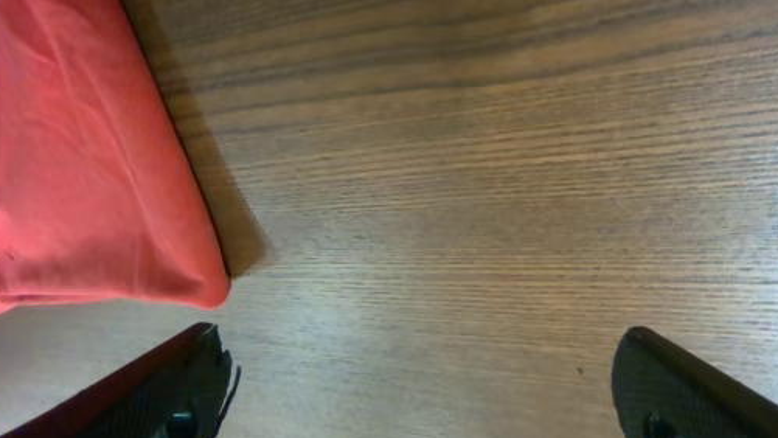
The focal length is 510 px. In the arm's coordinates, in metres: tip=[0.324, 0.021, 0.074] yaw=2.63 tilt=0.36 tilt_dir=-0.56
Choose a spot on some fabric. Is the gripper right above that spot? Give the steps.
Fabric: at (70, 221)
Going straight down, the gripper lands at: (510, 176)
Gap right in the picture ≈ -0.212 m
Gap up in the picture ≈ -0.054 m
Picture right, in the arm's axes = (cos(yaw), sin(yaw)) = (cos(2.63), sin(2.63)) = (-0.872, 0.490)
Picture up, in the arm's axes = (-sin(yaw), cos(yaw)) = (-0.490, -0.872)
Move = gap right * picture right + gap up * picture up = -0.212 * (-0.872, 0.490) + (-0.054) * (-0.490, -0.872) = (0.211, -0.057) m
Goal = tip + move = (0.324, 0.021) + (0.211, -0.057) = (0.535, -0.036) m
Distance to move = sqrt(0.211^2 + (-0.057)^2) = 0.219 m
Lined up (within 0.02 m)? 0.219 >= 0.02, so no
